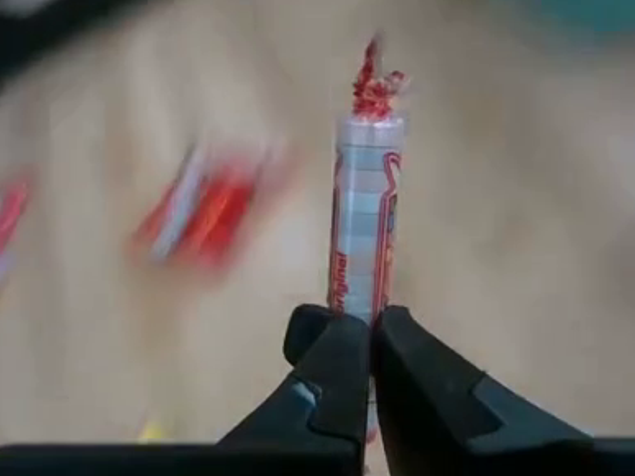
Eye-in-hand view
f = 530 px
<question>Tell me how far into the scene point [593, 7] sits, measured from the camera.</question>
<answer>27.1 centimetres</answer>
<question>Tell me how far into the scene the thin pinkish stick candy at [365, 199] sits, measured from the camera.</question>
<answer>10.2 centimetres</answer>
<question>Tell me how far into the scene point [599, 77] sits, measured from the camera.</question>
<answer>29.2 centimetres</answer>
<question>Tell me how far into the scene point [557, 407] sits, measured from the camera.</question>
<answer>21.9 centimetres</answer>
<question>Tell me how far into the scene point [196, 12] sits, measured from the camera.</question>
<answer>45.5 centimetres</answer>
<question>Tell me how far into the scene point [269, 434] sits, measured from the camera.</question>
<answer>5.9 centimetres</answer>
